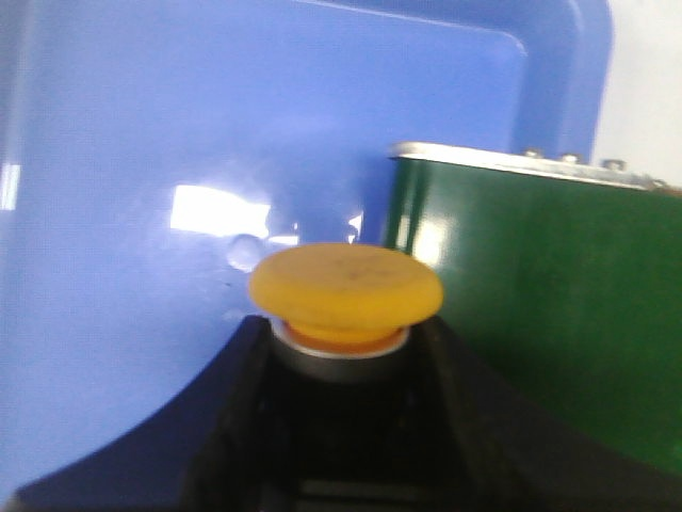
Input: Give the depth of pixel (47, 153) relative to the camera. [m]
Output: It's roughly 0.23 meters from the lens.
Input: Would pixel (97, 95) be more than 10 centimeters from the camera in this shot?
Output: yes
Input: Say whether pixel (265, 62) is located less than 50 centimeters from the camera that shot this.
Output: yes
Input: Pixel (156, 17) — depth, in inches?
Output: About 9 inches from the camera.
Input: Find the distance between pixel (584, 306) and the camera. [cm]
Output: Roughly 17 centimeters from the viewpoint.
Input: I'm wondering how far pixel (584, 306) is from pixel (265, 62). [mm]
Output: Approximately 163 millimeters.
